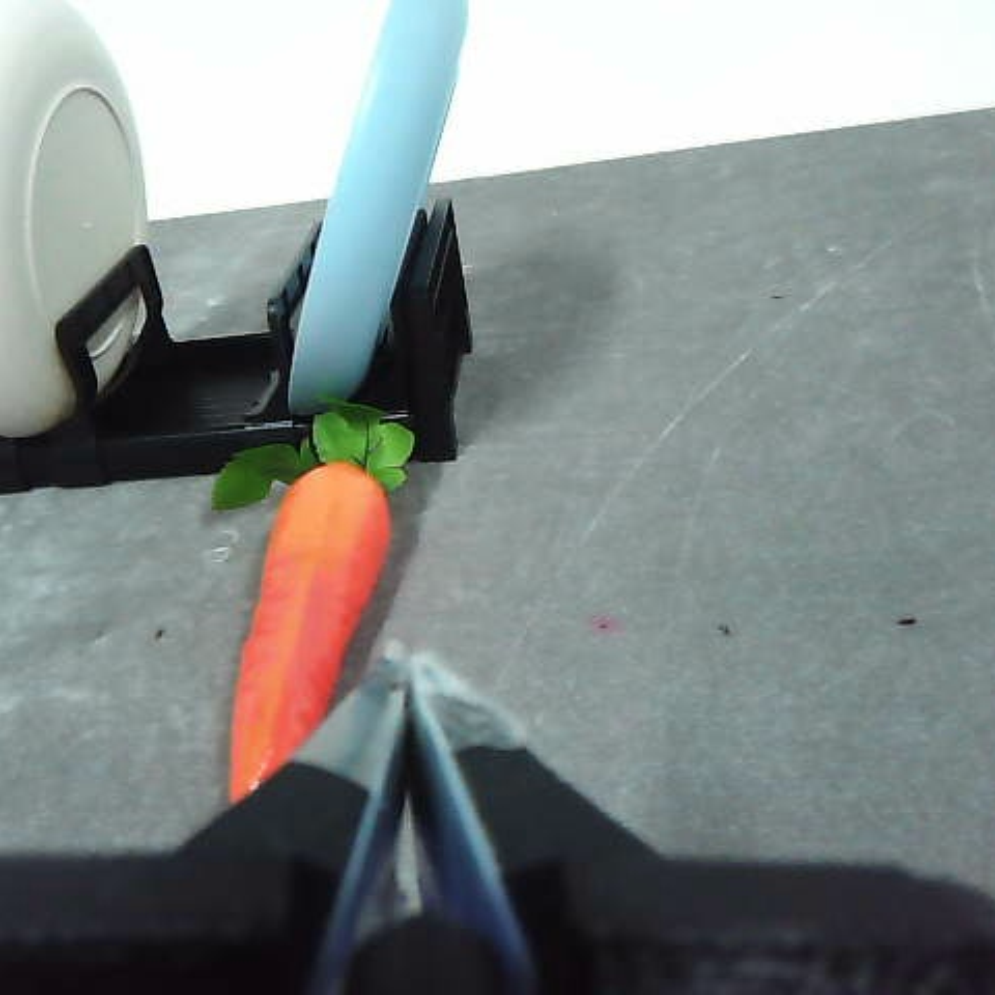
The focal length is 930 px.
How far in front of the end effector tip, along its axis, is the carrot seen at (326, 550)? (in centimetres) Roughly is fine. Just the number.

17

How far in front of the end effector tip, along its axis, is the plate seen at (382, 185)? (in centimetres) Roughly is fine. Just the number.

22

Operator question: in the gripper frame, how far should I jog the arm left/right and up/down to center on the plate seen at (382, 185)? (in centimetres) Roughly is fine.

1 left, 6 up

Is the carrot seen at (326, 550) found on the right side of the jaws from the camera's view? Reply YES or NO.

NO.

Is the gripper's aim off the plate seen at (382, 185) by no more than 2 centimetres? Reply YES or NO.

NO.

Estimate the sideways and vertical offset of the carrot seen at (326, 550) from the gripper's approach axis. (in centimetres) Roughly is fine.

3 left, 6 down

